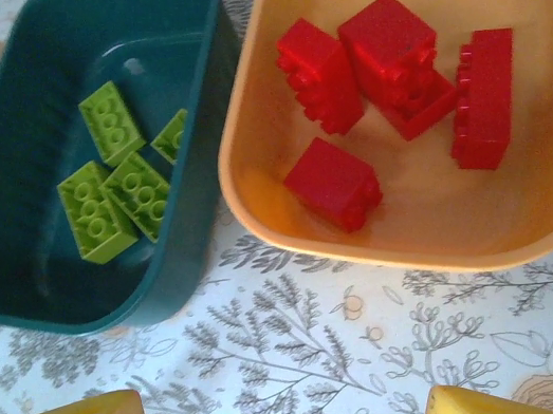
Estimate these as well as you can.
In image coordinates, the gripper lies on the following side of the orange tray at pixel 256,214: right.
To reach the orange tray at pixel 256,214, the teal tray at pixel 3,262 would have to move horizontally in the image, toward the right.
